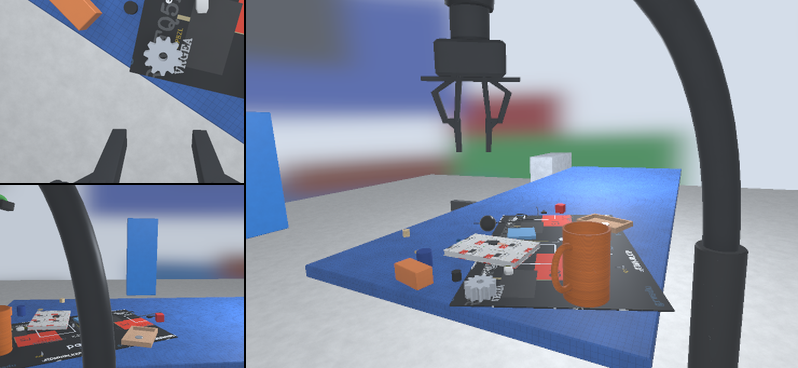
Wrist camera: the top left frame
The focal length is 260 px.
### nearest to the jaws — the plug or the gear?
gear

